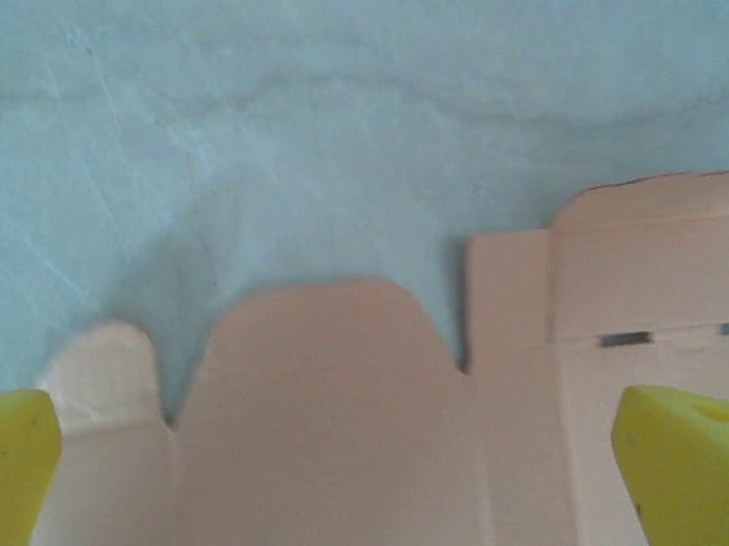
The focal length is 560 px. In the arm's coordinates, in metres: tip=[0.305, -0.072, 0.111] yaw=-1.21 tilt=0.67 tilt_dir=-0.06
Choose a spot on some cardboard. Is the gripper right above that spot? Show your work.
Cardboard: at (333, 426)
Going straight down, the gripper lands at: (244, 358)
Error right in the image ≈ 0.029 m
Error up in the image ≈ -0.024 m
Image right, in the arm's axes = (cos(yaw), sin(yaw)) = (cos(-1.21), sin(-1.21)) = (0.353, -0.936)
Image up, in the arm's axes = (-sin(yaw), cos(yaw)) = (0.936, 0.353)
Move = error right × image right + error up × image up = 0.029 × (0.353, -0.936) + (-0.024) × (0.936, 0.353) = (-0.012, -0.036) m
Goal = tip + move = (0.305, -0.072) + (-0.012, -0.036) = (0.293, -0.108) m
Length of the move = √((-0.012)² + (-0.036)²) = 0.038 m
Lined up (within 0.02 m)? 0.038 ≥ 0.02, so no
